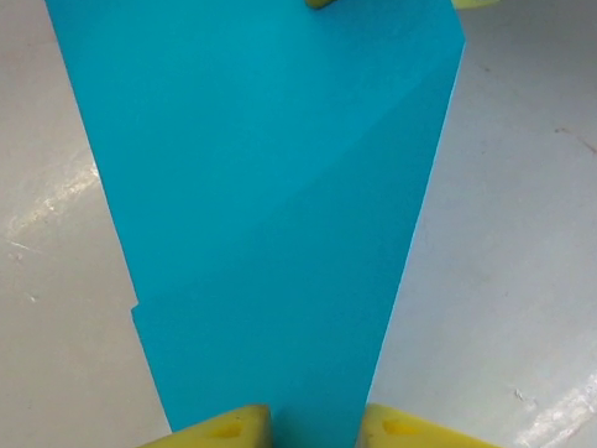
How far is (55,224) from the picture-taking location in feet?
0.438

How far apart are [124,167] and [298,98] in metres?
0.050

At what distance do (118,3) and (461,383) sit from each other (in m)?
0.138

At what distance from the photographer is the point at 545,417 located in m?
0.114

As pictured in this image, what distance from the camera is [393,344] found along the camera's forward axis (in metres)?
0.120

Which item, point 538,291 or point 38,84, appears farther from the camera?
point 38,84

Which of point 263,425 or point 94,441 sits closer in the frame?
point 263,425

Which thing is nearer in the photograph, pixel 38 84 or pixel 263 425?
pixel 263 425

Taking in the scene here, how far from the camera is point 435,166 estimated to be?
0.417 ft

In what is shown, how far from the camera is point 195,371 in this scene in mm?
118

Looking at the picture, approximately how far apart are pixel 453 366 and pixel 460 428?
0.015 m

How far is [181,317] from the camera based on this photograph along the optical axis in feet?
0.396

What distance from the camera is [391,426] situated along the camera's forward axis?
7.9 cm

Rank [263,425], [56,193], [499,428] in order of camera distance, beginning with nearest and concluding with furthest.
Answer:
[263,425] → [499,428] → [56,193]

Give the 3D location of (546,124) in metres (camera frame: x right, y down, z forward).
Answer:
(0.065, -0.026, 0.127)

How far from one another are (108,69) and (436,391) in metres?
0.122

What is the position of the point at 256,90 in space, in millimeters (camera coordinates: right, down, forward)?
(-11, -33, 124)

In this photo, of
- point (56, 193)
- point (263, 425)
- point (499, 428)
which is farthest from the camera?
point (56, 193)

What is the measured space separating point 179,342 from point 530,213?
9.5 centimetres

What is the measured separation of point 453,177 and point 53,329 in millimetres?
113

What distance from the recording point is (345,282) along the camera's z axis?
0.114 meters

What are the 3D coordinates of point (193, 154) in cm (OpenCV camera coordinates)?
(-2.7, -1.8, 12.6)

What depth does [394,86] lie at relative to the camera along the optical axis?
0.377ft
